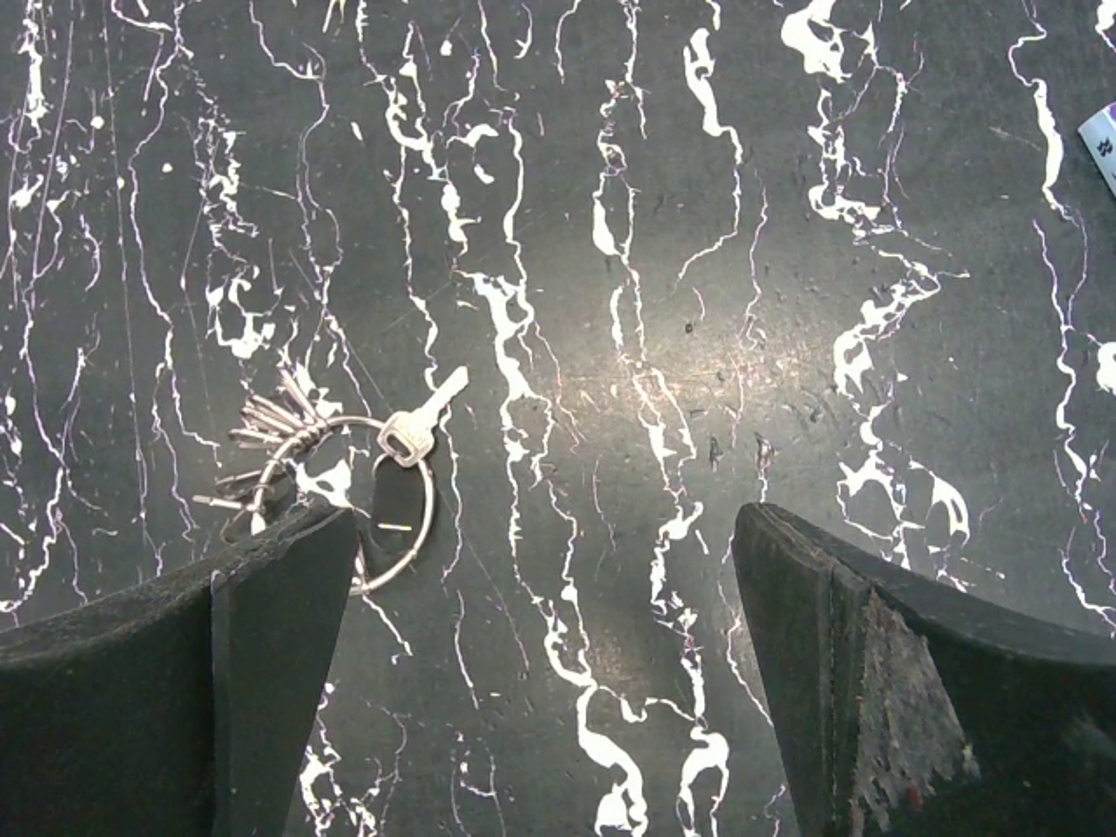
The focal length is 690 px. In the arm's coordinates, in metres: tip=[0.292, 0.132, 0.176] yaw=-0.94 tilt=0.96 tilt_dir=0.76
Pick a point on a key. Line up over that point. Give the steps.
Key: pixel (405, 436)
Going straight down, the gripper lands at: (598, 485)
Offset right in the image ≈ -0.089 m
Offset up in the image ≈ 0.022 m
Image right, in the arm's axes = (cos(yaw), sin(yaw)) = (cos(-0.94), sin(-0.94)) = (0.590, -0.808)
Image up, in the arm's axes = (-sin(yaw), cos(yaw)) = (0.808, 0.590)
Move = offset right × image right + offset up × image up = -0.089 × (0.590, -0.808) + 0.022 × (0.808, 0.590) = (-0.035, 0.085) m
Goal = tip + move = (0.292, 0.132) + (-0.035, 0.085) = (0.257, 0.217) m
Distance to move = √((-0.035)² + 0.085²) = 0.092 m
Lined up before the move (within 0.02 m)? 0.092 ≥ 0.02, so no
